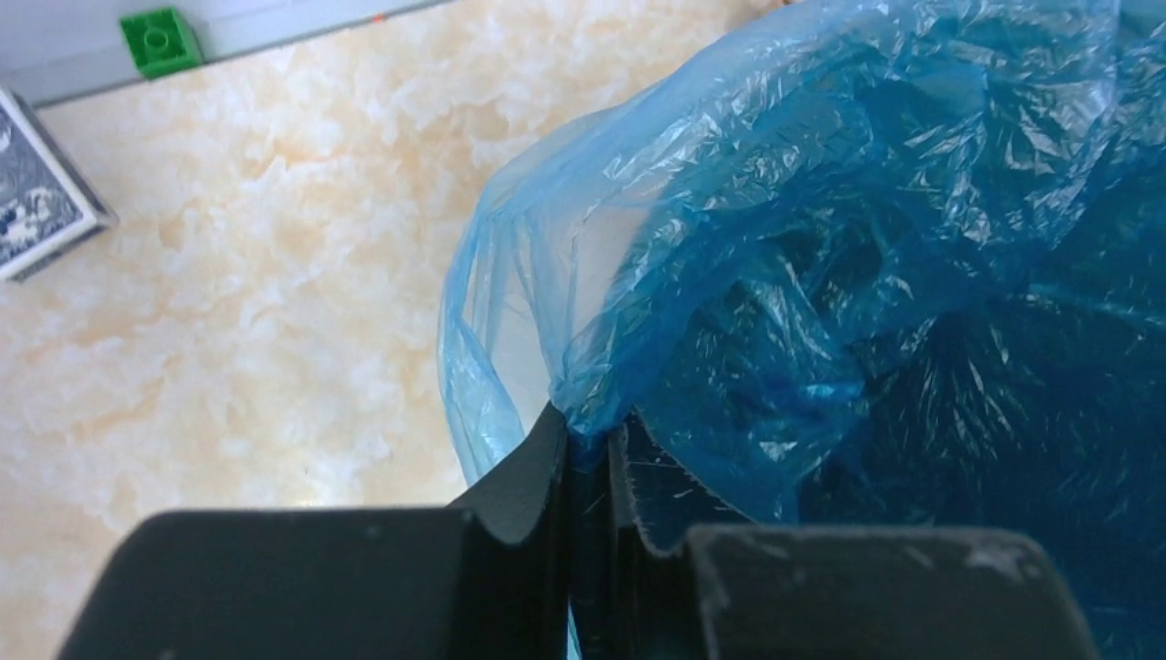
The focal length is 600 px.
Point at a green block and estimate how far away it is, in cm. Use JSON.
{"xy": [162, 39], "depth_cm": 34.8}
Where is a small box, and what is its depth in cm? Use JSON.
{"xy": [41, 200], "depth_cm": 33.7}
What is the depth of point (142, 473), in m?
0.353
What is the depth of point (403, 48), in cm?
37.4
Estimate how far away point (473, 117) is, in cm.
38.1
